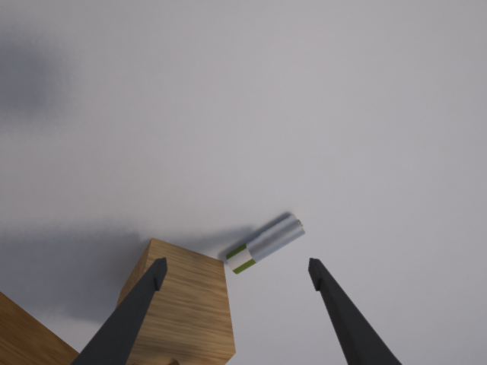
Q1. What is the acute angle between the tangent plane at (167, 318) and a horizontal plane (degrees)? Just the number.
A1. 90

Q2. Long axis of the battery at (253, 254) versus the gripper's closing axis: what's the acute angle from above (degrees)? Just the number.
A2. 33

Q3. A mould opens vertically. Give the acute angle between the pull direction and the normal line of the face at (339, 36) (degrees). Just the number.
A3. 0

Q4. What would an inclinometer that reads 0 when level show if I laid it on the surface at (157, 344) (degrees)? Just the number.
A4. 0

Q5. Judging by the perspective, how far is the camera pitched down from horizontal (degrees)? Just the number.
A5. 61

